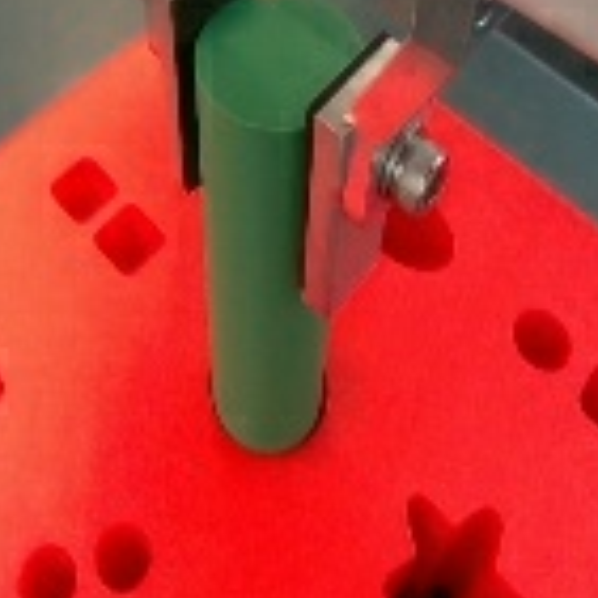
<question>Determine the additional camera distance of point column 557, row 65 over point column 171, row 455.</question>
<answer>16.3cm.</answer>
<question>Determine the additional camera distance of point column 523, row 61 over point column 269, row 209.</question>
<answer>22.2cm.</answer>
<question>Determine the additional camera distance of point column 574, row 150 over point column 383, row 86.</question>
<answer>21.2cm.</answer>
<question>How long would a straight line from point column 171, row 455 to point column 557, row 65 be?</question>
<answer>26.0cm.</answer>
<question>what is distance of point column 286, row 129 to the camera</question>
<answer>11.8cm.</answer>
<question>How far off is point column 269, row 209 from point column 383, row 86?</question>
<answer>2.8cm.</answer>
